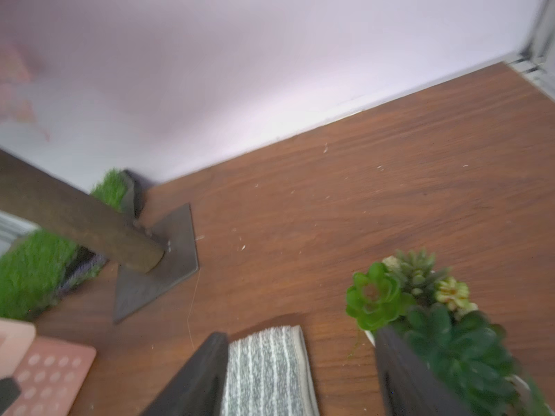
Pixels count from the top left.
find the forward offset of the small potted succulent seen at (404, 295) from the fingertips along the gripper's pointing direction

Approximately 72 millimetres.

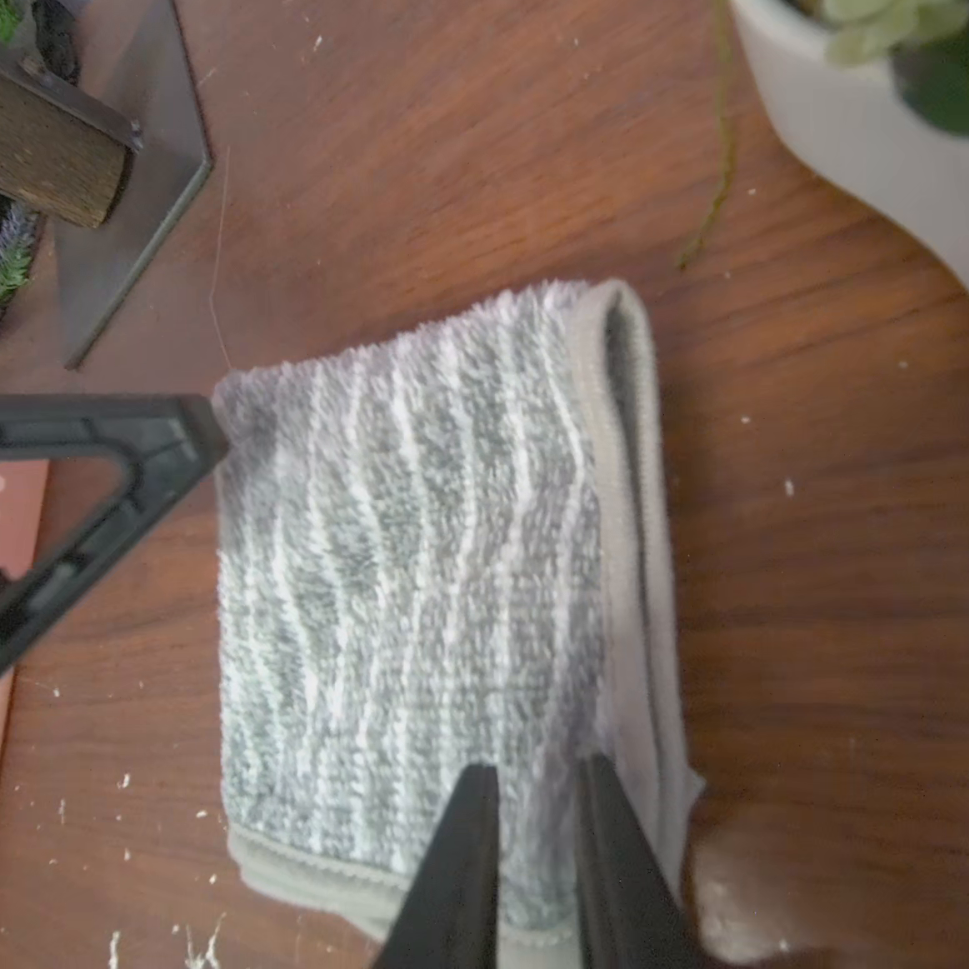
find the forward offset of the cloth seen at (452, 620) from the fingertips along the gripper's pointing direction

Approximately 29 millimetres.

